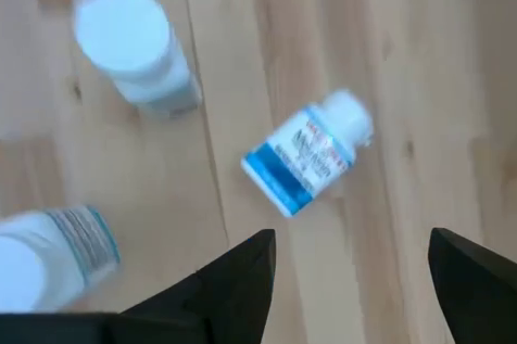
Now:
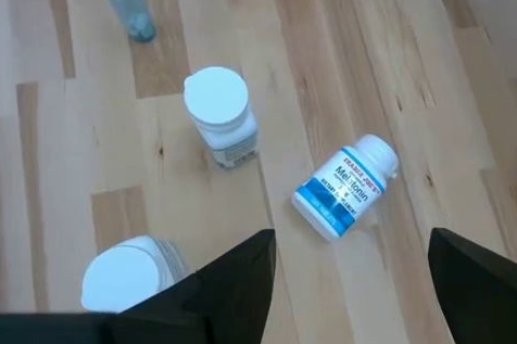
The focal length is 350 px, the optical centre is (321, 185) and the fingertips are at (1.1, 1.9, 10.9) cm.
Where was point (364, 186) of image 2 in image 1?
[328, 158]
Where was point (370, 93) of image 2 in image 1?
[351, 31]
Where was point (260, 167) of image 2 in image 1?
[205, 120]
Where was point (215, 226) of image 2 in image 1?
[148, 190]
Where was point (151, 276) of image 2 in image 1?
[33, 270]
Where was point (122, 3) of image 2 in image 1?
out of view
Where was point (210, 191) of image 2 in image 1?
[142, 147]
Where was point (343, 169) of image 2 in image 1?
[304, 135]
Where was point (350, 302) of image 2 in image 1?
[302, 282]
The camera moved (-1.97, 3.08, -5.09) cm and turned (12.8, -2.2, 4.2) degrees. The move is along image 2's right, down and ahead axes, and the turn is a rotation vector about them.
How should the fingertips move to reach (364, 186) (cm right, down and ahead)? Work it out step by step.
In image 1: (328, 158)
Lens distortion: small
Without the rotation = (328, 158) rotated by (-12.8, 2.2, -4.2) degrees = (342, 236)
Disparity in y = 236 - 186 = 50 px
Pixels from centre = 236 - 185 = 51 px
Depth = (focal length · move down - pixels from centre · move ahead) / disparity = (350 · 3.08 - 51 · (-5.09)) / 50 = (1078 - (-259.59)) / 50 = 1337.59 / 50 = 26.8 cm
Right of the camera = (x - centre x) · depth / focal length = (364 - 321) · 26.8 / 350 = 3.3 cm
Down from the camera = (y - centre y) · depth / focal length = (186 - 185) · 26.8 / 350 = 0.1 cm
Offset = (right, down, depth) - fingertips = (3.3, 0.1, 26.8) - (1.1, 1.9, 10.9) = (2.2, -1.8, 15.9) cm
If I closed now, would that point be between the fingertips? no
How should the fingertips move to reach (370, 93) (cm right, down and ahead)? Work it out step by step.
In image 1: (351, 31)
Lens distortion: small
Without the rotation = (351, 31) rotated by (-12.8, 2.2, -4.2) degrees = (354, 115)
Disparity in y = 115 - 93 = 22 px
Pixels from centre = 115 - 185 = -70 px
Depth = (focal length · move down - pixels from centre · move ahead) / disparity = (350 · 3.08 - (-70) · (-5.09)) / 22 = (1078 - 356.3) / 22 = 721.7 / 22 = 32.8 cm
Right of the camera = (x - centre x) · depth / focal length = (370 - 321) · 32.8 / 350 = 4.6 cm
Down from the camera = (y - centre y) · depth / focal length = (93 - 185) · 32.8 / 350 = -8.6 cm
Offset = (right, down, depth) - fingertips = (4.6, -8.6, 32.8) - (1.1, 1.9, 10.9) = (3.5, -10.5, 21.9) cm
If I closed now, would that point be between the fingertips? no
